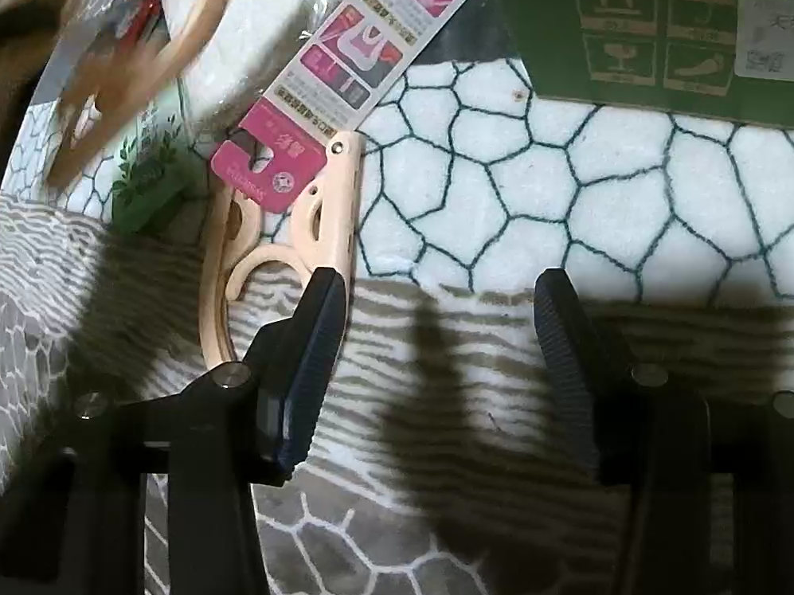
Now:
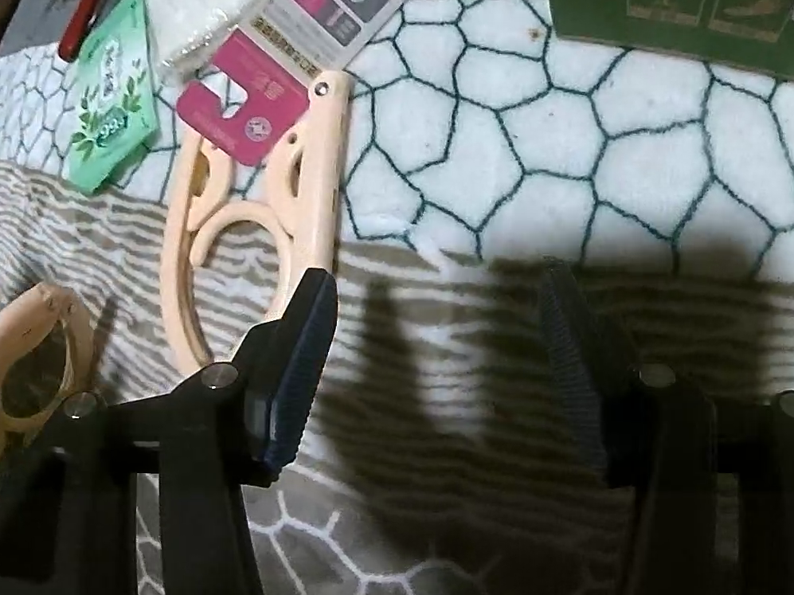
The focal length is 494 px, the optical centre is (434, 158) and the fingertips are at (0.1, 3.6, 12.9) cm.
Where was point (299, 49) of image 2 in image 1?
[316, 113]
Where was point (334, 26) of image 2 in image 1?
[346, 92]
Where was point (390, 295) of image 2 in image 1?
[397, 323]
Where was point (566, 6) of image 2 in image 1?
[541, 73]
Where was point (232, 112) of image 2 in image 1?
[260, 168]
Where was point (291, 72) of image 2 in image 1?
[311, 133]
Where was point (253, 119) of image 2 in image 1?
[279, 174]
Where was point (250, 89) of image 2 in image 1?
[275, 148]
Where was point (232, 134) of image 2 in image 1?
[260, 186]
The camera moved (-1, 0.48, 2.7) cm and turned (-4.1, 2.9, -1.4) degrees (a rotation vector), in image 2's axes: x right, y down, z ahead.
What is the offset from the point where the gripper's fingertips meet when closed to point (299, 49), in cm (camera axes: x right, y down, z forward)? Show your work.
Match in image 1: (316, 113)
Lens distortion: too large to triangulate
Depth by eye ≈ 16.5 cm
Right of the camera ≈ -4.7 cm
Down from the camera ≈ -3.8 cm
Offset = (right, down, depth) − fingertips = (-4.7, -3.8, 16.5) − (0.1, 3.6, 12.9) = (-4.8, -7.4, 3.6) cm
Would closing now pinch that exact spot? no
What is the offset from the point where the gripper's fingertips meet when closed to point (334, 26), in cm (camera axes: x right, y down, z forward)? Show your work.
Match in image 1: (346, 92)
Lens distortion: too large to triangulate
Depth by eye ≈ 16.8 cm
Right of the camera ≈ -3.5 cm
Down from the camera ≈ -4.7 cm
Offset = (right, down, depth) − fingertips = (-3.5, -4.7, 16.8) − (0.1, 3.6, 12.9) = (-3.6, -8.3, 3.9) cm
Would closing now pinch that exact spot? no
